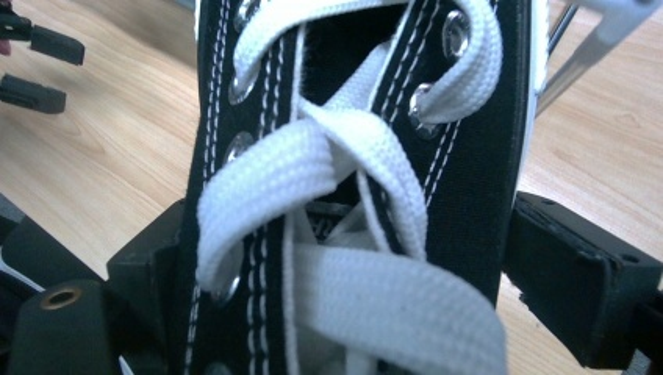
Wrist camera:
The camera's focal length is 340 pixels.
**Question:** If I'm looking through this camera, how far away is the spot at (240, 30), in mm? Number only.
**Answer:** 60

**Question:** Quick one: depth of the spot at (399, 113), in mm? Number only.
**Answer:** 63

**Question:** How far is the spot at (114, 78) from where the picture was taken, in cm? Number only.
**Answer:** 38.1

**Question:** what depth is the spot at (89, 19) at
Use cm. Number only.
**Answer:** 40.5

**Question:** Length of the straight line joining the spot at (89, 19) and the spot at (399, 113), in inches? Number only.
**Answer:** 19.4

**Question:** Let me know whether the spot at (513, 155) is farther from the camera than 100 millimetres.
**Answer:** No

